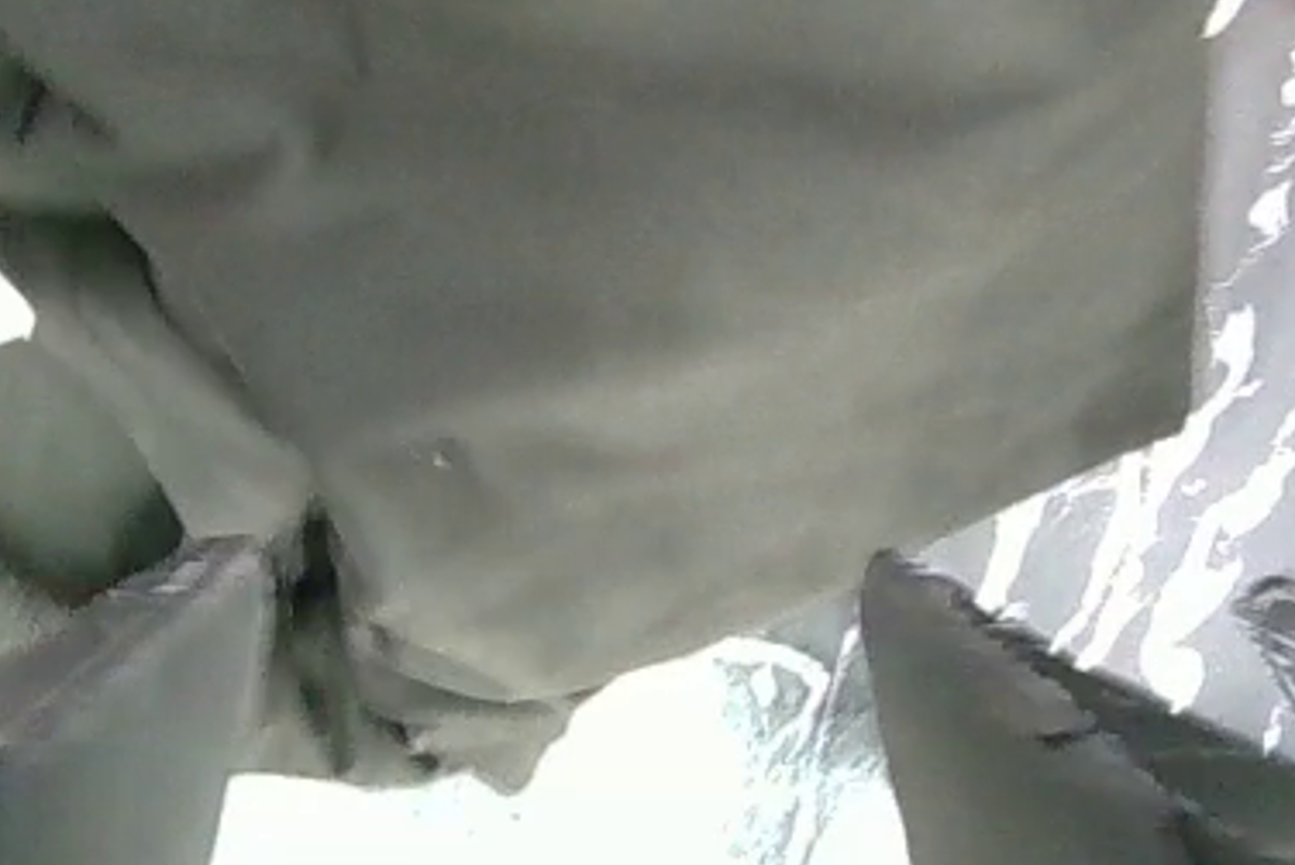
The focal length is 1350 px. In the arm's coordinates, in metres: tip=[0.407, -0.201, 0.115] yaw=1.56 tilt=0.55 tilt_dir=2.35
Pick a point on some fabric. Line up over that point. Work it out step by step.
Fabric: pixel (649, 304)
Where the gripper would land: (400, 345)
Offset right in the picture ~ 0.038 m
Offset up in the picture ~ 0.003 m
Picture right, in the arm's axes = (cos(yaw), sin(yaw)) = (cos(1.56), sin(1.56)) = (0.011, 1.000)
Picture up, in the arm's axes = (-sin(yaw), cos(yaw)) = (-1.000, 0.011)
Move = offset right * picture right + offset up * picture up = 0.038 * (0.011, 1.000) + 0.003 * (-1.000, 0.011) = (-0.003, 0.038) m
New position = tip + move = (0.407, -0.201) + (-0.003, 0.038) = (0.404, -0.163) m
Distance to move = sqrt((-0.003)**2 + 0.038**2) = 0.038 m
Lined up to begin with (within 0.02 m)? 0.038 >= 0.02, so no
